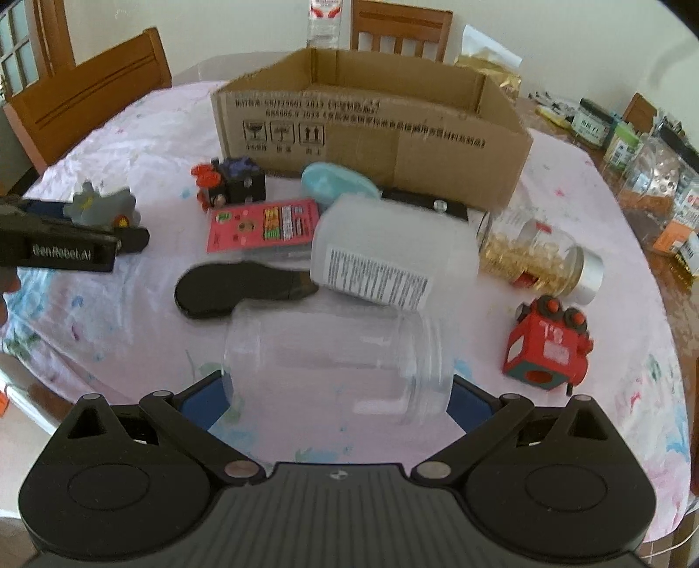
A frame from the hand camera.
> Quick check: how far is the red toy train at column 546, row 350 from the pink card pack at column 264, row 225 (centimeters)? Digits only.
19.0
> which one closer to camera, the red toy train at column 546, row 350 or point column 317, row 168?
red toy train at column 546, row 350
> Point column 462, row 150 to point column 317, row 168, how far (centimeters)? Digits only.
10.6
